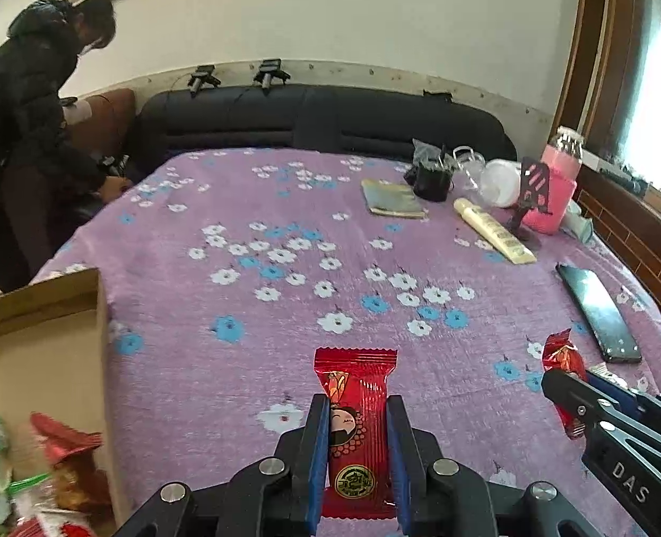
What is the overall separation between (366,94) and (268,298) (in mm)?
1377

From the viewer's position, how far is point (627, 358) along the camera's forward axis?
23.4 cm

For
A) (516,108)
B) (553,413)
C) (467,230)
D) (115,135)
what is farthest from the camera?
(516,108)

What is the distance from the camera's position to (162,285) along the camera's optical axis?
277 millimetres

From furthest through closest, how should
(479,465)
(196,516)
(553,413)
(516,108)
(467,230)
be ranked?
(516,108) → (467,230) → (553,413) → (479,465) → (196,516)

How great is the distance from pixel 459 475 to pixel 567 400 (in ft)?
0.356

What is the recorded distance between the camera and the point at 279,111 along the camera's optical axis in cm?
130.8

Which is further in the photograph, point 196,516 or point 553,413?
point 553,413

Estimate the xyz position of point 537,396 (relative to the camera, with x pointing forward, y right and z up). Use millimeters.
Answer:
(207, 166, -98)

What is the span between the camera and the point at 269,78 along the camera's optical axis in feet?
4.283

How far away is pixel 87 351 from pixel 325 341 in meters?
0.198

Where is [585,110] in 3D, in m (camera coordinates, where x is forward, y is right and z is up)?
(1.096, 1.208, 0.854)

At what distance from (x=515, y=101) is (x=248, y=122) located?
1391 mm

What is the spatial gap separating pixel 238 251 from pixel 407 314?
17.9cm

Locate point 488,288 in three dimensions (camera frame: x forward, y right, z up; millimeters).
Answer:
(316, 167, -17)

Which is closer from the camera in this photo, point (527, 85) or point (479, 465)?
point (479, 465)

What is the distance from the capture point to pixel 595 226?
961 mm

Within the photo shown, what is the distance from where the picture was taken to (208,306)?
261 mm

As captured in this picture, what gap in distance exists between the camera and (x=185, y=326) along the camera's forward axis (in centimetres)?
24.1

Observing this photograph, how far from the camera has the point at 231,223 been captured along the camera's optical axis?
37.6cm

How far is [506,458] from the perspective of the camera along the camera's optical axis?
0.165 metres

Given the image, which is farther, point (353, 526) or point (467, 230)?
point (467, 230)

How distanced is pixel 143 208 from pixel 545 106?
78.22 inches
